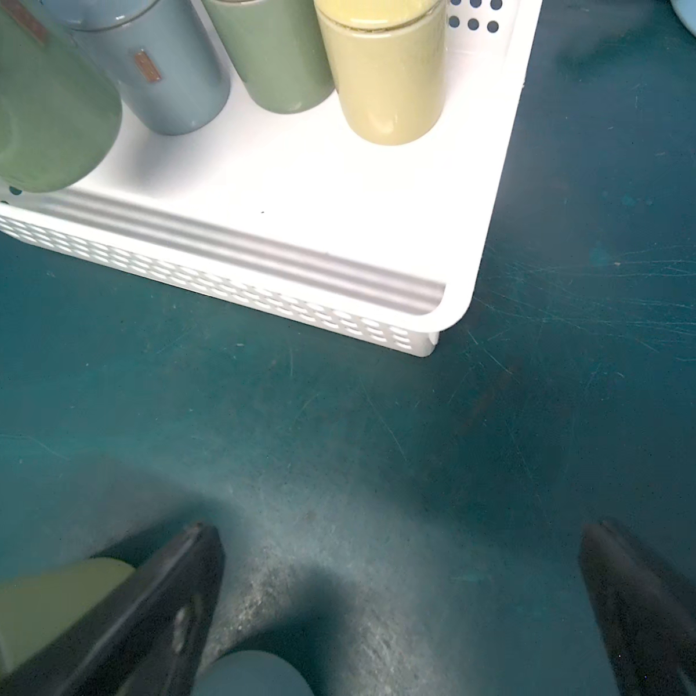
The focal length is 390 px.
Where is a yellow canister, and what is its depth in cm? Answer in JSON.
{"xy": [384, 37], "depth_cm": 22.0}
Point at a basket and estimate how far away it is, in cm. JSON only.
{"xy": [272, 213], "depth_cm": 28.4}
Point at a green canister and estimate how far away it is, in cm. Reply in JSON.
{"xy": [268, 32], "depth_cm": 25.1}
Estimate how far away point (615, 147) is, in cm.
28.4
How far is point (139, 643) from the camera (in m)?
0.07
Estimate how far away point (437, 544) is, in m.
0.21
